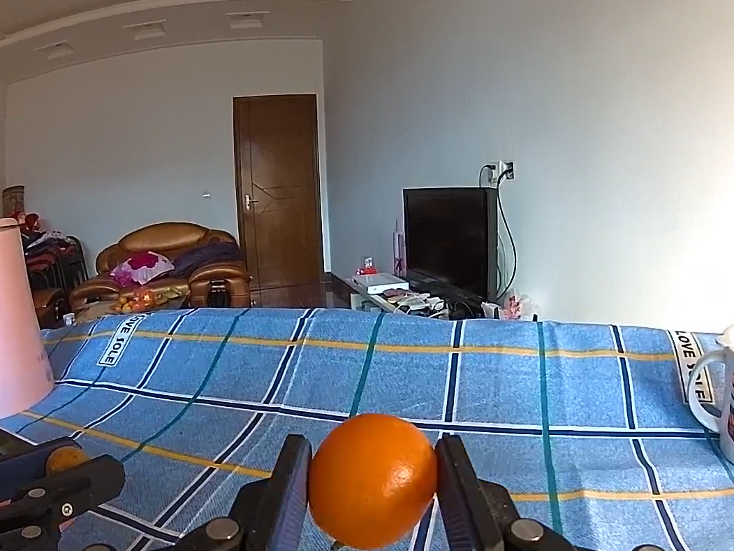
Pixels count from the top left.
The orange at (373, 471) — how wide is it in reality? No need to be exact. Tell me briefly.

Around 0.03m, I'd say.

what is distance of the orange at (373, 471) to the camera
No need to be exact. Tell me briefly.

0.11m, roughly.

